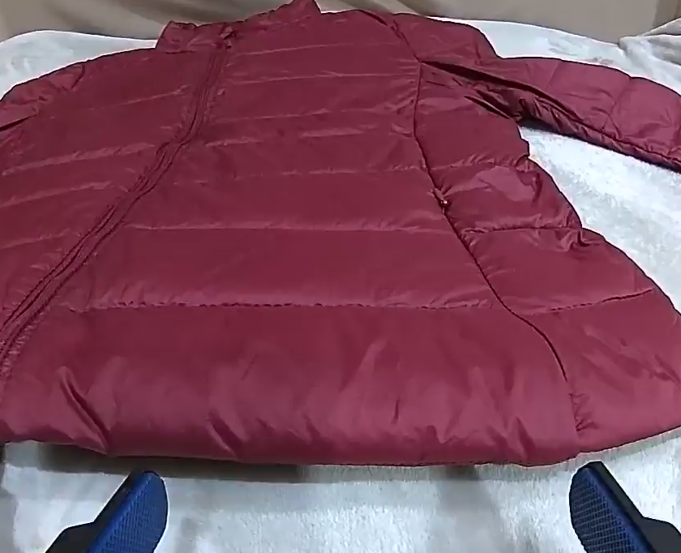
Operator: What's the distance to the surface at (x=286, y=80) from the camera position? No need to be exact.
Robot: Roughly 43 centimetres.
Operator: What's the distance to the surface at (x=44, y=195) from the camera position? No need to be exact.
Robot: Roughly 31 centimetres.
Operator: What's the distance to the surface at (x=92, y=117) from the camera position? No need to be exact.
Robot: Roughly 41 centimetres.
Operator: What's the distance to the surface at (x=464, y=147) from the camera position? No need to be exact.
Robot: Roughly 31 centimetres.
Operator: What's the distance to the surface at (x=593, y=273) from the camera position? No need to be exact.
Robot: Roughly 20 centimetres.
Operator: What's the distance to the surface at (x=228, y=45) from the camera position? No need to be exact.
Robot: Roughly 49 centimetres.
